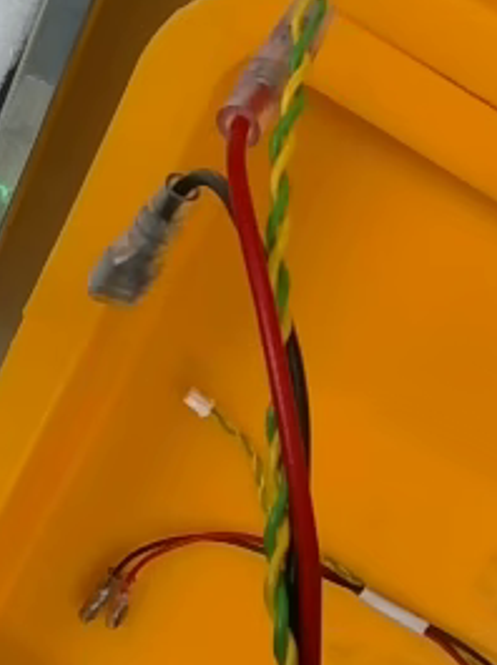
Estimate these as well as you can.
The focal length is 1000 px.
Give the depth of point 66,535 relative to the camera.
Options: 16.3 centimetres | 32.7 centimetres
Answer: 32.7 centimetres
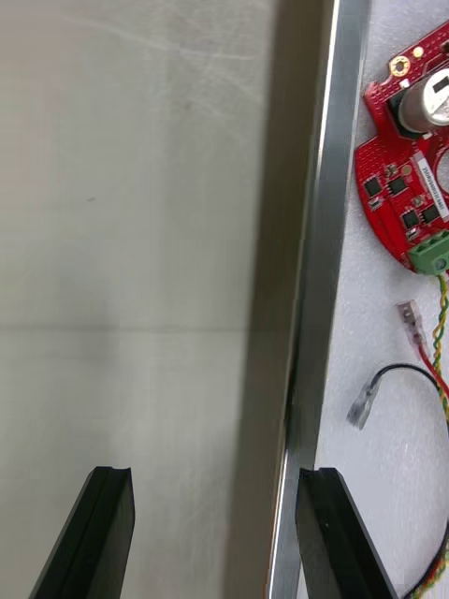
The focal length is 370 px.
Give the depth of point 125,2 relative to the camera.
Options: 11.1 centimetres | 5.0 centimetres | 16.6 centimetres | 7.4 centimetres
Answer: 11.1 centimetres
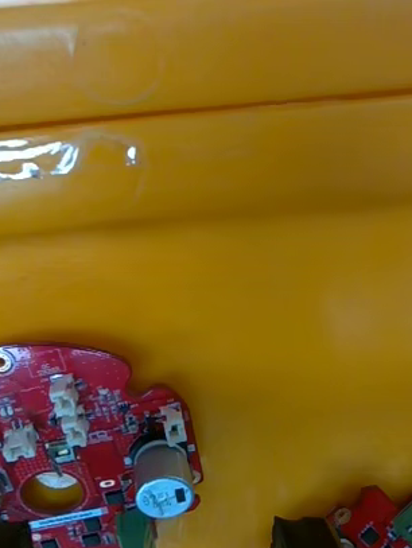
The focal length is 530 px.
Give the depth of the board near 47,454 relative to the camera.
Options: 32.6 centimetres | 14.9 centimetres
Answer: 14.9 centimetres
